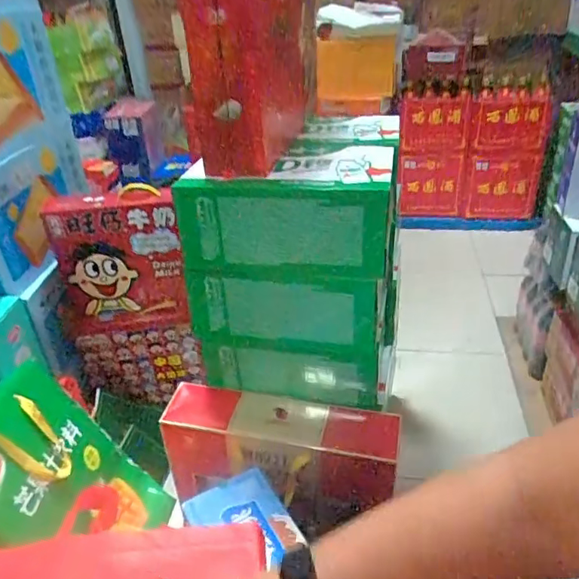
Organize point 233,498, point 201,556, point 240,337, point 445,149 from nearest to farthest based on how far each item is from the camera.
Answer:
point 201,556, point 233,498, point 240,337, point 445,149

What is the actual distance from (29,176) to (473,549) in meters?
1.043

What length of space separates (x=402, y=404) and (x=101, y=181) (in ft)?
4.434

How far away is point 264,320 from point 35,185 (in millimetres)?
573

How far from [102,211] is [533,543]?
961 millimetres

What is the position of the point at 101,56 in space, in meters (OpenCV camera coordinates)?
(-0.713, -0.885, 1.985)

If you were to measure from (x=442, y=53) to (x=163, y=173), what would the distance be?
4.070 feet

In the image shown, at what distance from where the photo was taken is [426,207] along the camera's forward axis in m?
2.321

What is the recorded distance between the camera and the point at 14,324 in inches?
38.54

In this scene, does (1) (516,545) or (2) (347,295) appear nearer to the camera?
(1) (516,545)

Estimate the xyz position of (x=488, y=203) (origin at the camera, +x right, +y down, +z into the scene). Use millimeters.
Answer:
(870, -373, 2283)

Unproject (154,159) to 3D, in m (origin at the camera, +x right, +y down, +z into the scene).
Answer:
(-0.571, -0.552, 2.221)

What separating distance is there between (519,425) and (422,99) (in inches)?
49.00

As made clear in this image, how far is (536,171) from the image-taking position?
2.116m

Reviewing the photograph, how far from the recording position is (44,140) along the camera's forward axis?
3.625 ft

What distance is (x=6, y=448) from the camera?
808 mm

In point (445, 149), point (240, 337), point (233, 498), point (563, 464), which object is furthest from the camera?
point (445, 149)

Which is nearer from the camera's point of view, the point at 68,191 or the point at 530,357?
the point at 68,191

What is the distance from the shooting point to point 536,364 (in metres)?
1.495

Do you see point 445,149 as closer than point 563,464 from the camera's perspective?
No

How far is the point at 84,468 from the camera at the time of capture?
3.133ft

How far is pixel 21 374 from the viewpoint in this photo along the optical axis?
94.9 cm

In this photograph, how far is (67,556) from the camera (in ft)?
1.603
